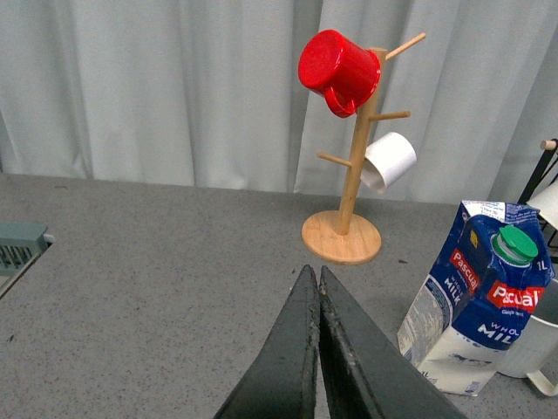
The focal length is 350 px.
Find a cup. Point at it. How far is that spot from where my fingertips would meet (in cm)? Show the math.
Where the fingertips would meet: at (314, 278), depth ~ 10.2 cm
Cup: at (340, 70), depth ~ 36.9 cm
Ahead = object depth - fingertip depth = 36.9 - 10.2 = 26.7 cm
Right of the fingertips ~ 5.5 cm
Down from the fingertips ~ -17.3 cm
Total distance = sqrt(ahead**2 + right**2 + down**2) = sqrt(26.7**2 + 5.5**2 + (-17.3)**2) = 32.3 cm
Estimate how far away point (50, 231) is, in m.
0.552
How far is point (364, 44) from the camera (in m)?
0.546
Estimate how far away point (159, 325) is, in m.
0.418
